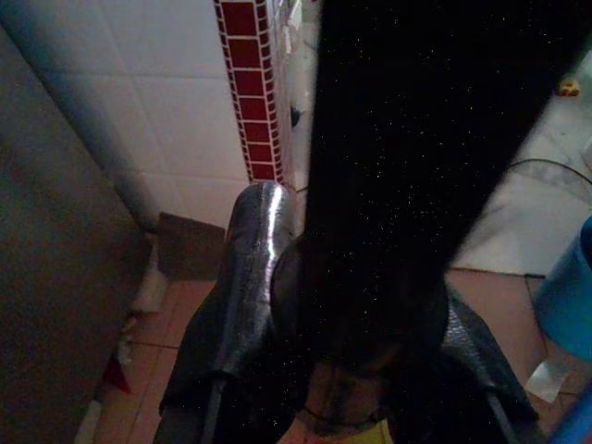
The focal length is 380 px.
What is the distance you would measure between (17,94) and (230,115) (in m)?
0.309

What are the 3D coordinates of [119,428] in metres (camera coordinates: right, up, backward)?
(-0.365, -0.432, -0.774)

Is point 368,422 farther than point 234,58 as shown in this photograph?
No

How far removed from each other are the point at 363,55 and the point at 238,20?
0.563 meters

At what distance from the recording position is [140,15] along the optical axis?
564 millimetres

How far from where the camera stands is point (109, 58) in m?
0.632

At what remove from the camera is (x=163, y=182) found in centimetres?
86.5

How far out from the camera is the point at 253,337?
59mm

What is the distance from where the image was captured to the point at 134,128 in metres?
0.746

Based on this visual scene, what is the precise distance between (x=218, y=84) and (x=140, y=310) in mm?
563

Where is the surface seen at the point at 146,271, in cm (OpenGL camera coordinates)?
(-35.8, -12.6, -89.6)

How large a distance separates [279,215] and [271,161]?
2.166 feet

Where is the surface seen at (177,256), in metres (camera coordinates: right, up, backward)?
(-0.300, -0.095, -0.939)

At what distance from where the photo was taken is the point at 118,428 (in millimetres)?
774

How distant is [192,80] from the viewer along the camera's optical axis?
63.3cm

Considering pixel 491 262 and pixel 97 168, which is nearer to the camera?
pixel 97 168

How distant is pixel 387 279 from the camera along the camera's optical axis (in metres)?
0.055

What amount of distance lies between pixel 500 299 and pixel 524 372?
165 mm

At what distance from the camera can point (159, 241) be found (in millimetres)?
942

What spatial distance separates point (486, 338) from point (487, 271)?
0.987m

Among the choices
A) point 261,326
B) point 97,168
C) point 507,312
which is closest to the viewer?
point 261,326

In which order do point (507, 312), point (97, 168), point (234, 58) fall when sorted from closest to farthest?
point (234, 58) < point (97, 168) < point (507, 312)

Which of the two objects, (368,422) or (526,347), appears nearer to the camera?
(368,422)
